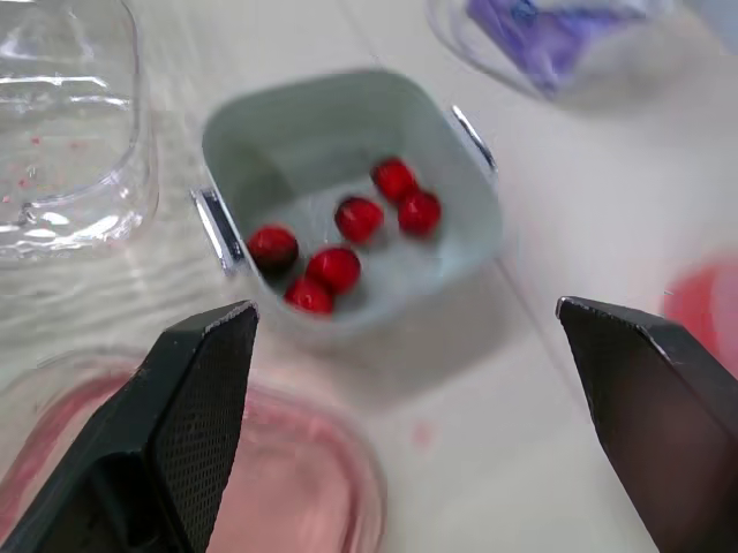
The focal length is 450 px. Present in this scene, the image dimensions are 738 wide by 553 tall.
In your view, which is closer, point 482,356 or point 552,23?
point 482,356

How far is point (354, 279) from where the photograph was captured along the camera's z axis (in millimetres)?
267

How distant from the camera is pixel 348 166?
30.9 cm

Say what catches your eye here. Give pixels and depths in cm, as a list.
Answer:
- small metal handles (219,229): 21.3 cm

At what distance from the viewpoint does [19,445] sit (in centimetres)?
20.4

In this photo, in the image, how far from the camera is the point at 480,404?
259 mm

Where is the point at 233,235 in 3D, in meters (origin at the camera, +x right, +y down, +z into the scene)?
(-0.064, -0.020, 0.215)

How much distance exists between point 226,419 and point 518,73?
0.39 meters

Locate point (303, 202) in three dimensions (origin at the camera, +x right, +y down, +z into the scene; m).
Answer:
(-0.042, -0.048, 0.291)

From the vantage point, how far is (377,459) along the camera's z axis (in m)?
0.23

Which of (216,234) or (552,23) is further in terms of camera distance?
(552,23)

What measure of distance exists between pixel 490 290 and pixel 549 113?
0.18 metres

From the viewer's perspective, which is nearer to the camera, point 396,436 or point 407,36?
point 396,436

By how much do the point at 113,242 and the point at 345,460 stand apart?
0.18 m

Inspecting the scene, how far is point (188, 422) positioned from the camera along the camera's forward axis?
0.06 m

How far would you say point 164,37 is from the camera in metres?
0.32

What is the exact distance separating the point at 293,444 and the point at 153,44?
11.39 inches

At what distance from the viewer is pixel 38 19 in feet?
1.02
